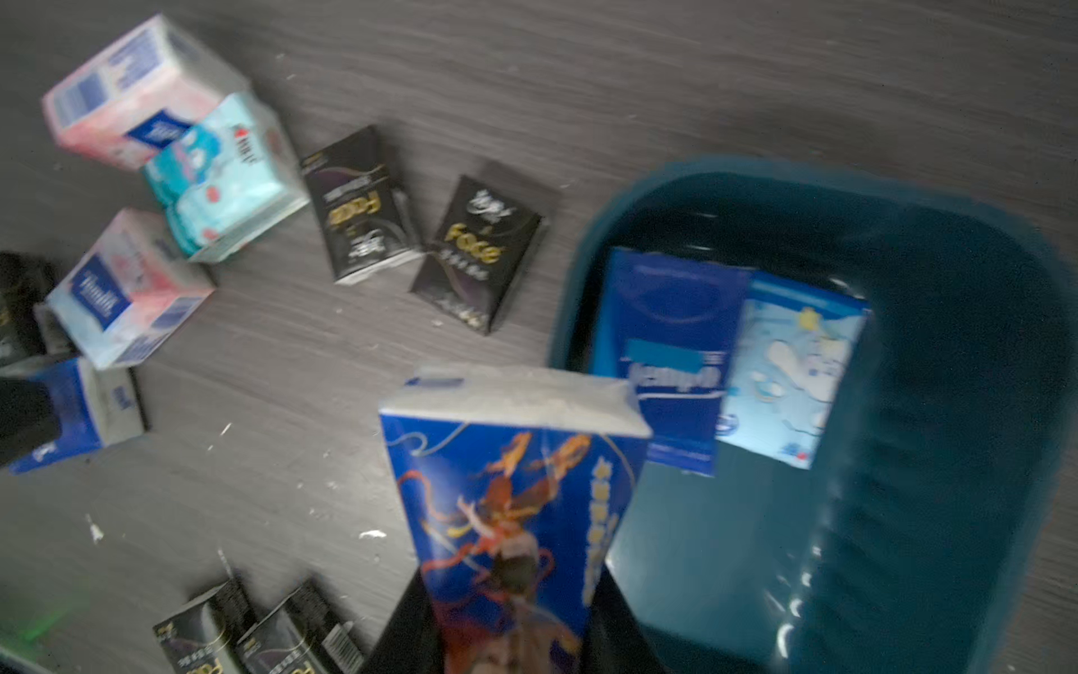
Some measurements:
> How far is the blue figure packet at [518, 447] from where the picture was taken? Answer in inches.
Its depth is about 2.5 inches.
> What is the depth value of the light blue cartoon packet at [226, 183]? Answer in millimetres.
Close to 197 millimetres.
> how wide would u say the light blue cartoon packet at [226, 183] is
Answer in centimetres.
7.4 centimetres wide.
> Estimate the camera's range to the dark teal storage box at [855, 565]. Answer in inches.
It's 6.7 inches away.
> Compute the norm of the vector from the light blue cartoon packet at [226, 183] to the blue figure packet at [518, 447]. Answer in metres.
I'd say 0.223 metres.
